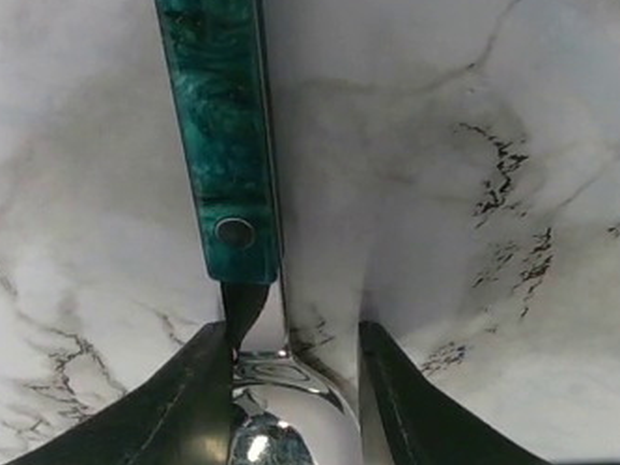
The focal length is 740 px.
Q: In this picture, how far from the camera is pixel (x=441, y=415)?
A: about 3.8 inches
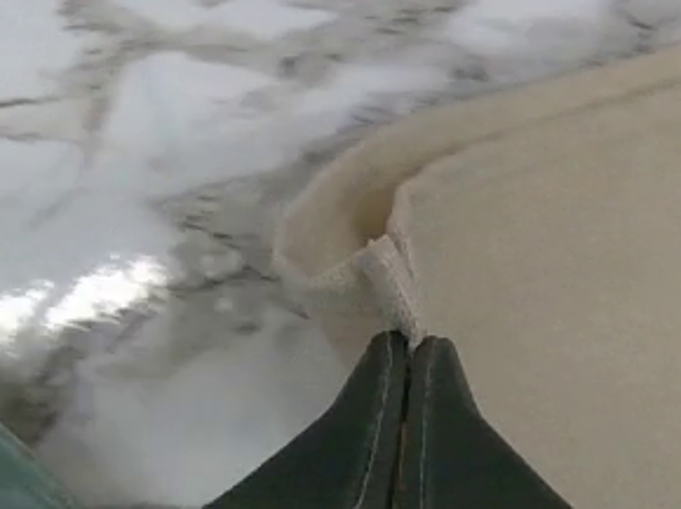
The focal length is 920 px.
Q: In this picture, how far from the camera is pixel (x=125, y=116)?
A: about 8.5 inches
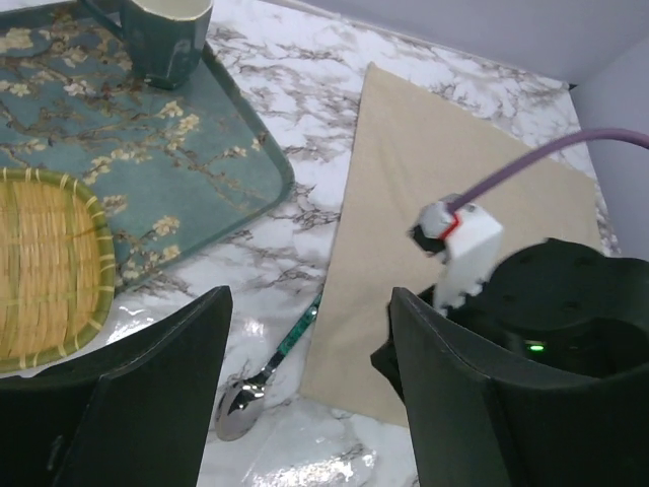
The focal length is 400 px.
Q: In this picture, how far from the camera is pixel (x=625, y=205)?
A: about 29.0 inches
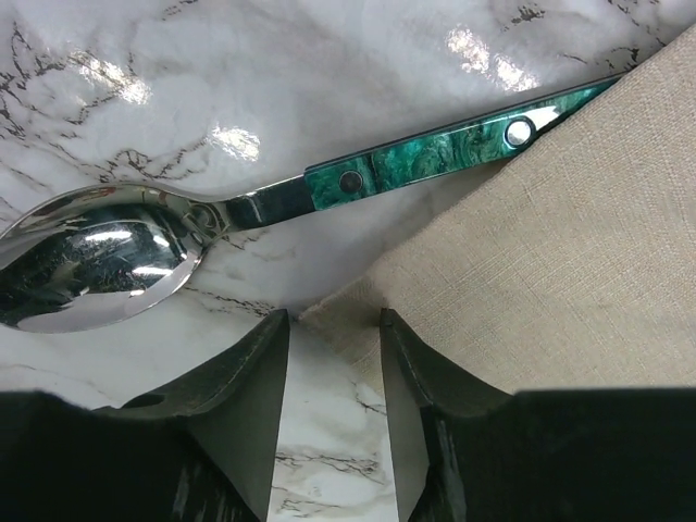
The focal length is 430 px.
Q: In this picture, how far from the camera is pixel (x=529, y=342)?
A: about 6.2 inches
